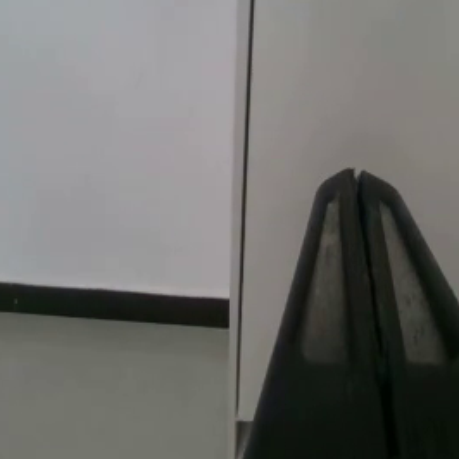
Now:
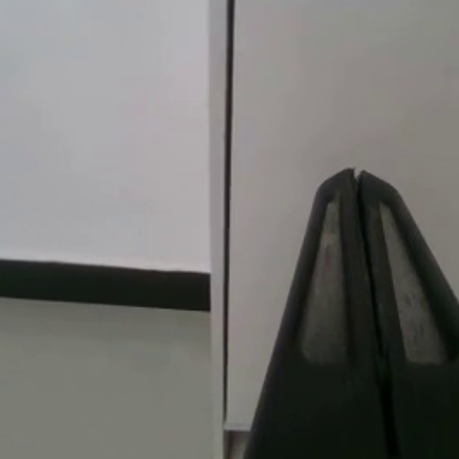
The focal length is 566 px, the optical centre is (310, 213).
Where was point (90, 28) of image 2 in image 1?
[141, 126]
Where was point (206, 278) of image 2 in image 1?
[226, 300]
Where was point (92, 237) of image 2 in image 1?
[133, 271]
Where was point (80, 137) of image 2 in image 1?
[128, 199]
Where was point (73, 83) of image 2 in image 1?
[126, 162]
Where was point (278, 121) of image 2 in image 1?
[279, 234]
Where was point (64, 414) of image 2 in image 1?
[114, 409]
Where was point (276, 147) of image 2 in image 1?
[278, 247]
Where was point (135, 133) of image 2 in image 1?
[170, 197]
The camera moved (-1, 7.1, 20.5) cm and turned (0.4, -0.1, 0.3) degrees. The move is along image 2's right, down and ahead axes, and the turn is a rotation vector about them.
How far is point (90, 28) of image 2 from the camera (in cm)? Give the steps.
Match in image 1: (141, 126)
Lens distortion: small
With the camera's turn undone = (141, 126) rotated by (-0.4, 0.1, -0.3) degrees = (142, 131)
Parallax in y = 131 − 28 = 103 px
Pixels from centre = 131 − 213 = -82 px
Depth = (focal length × move down − pixels from centre × move ahead) / parallax = (566 × 7.1 − (-82) × 20.5) / 103 = (4018.6 − (-1681)) / 103 = 5699.6 / 103 = 55.3 cm
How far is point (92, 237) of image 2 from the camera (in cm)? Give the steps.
Match in image 1: (133, 271)
Lens distortion: small
With the camera's turn undone = (133, 271) rotated by (-0.4, 0.1, -0.3) degrees = (134, 276)
Parallax in x = 134 − 92 = 42 px
Pixels from centre = 134 − 310 = -176 px
Depth = (focal length × move right − pixels from centre × move ahead) / parallax = (566 × (-1) − (-176) × 20.5) / 42 = (-566 − (-3608)) / 42 = 3042 / 42 = 72.4 cm
